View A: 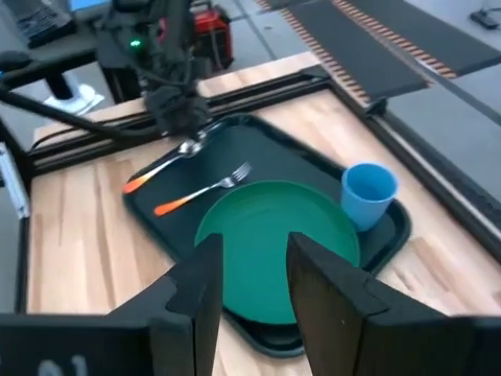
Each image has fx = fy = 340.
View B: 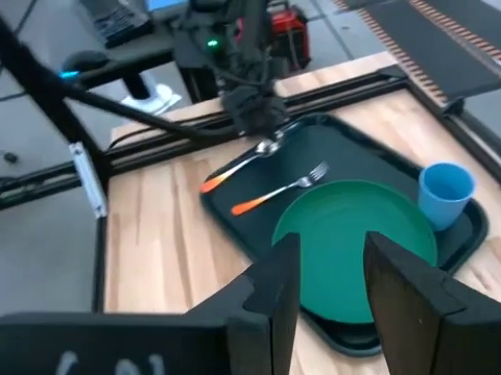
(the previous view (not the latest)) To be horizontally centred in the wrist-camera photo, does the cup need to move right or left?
left

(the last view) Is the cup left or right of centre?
right

